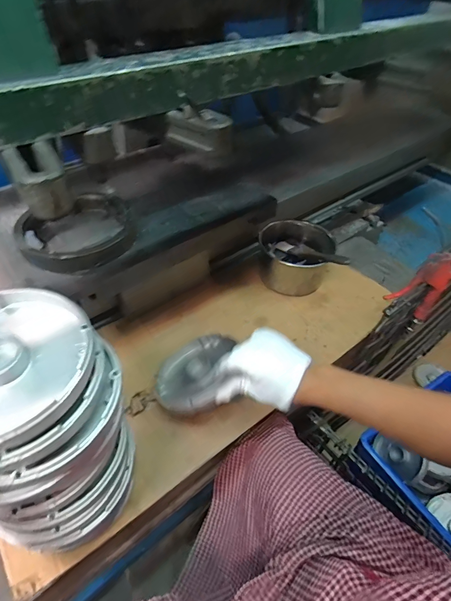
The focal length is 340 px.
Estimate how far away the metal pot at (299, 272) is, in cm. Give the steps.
Opposite edges: (259, 253), (335, 253)
True size ≈ 15.5 cm
Apparent size = 335 - 259 = 76 px
Distance from the camera = focal length · true size / apparent size = 340 · 15.5 / 76 = 69.3 cm
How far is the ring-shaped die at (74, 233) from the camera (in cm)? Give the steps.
Opposite edges: (20, 252), (133, 218)
True size ≈ 17.2 cm
Apparent size = √((133 - 20)² + (252 - 218)²) = 118 px
Distance from the camera = focal length · true size / apparent size = 340 · 17.2 / 118 = 49.6 cm
